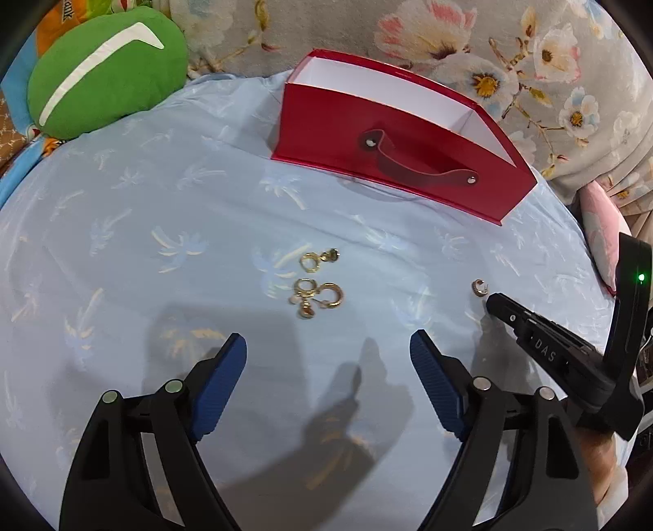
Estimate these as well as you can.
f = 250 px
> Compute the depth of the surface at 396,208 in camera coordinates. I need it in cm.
25cm
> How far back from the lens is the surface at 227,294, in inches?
6in
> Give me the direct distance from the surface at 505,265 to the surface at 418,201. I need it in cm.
13cm
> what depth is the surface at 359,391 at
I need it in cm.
13cm
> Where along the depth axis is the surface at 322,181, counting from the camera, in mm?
246mm
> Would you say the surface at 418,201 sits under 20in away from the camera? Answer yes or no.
yes
